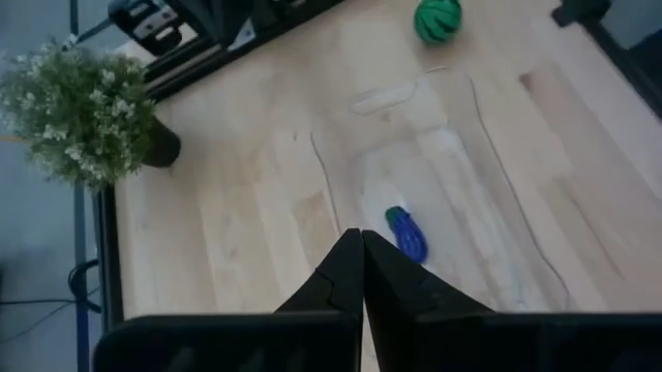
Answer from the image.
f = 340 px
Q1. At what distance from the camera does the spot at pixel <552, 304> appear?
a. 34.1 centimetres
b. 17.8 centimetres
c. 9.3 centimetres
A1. a

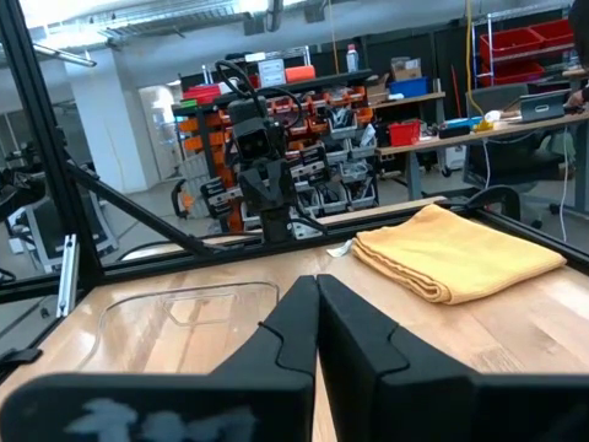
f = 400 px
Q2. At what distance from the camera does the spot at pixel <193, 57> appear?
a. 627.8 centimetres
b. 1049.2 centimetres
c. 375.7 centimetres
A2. c

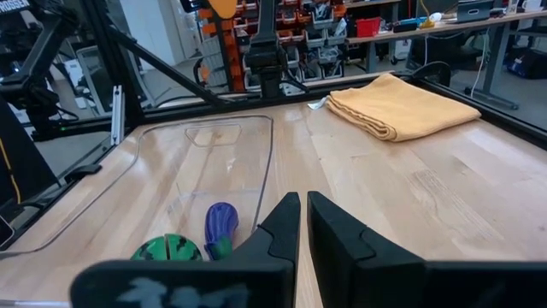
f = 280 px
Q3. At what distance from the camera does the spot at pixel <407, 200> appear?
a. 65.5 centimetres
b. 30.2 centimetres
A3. b

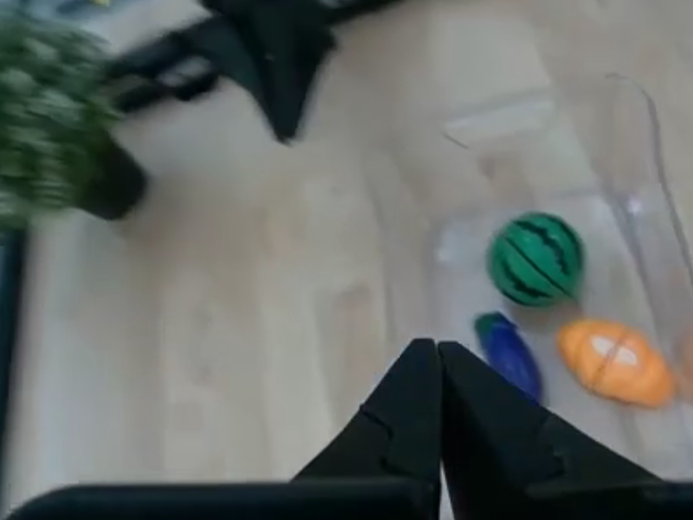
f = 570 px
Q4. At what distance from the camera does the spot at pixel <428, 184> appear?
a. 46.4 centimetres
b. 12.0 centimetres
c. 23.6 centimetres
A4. a

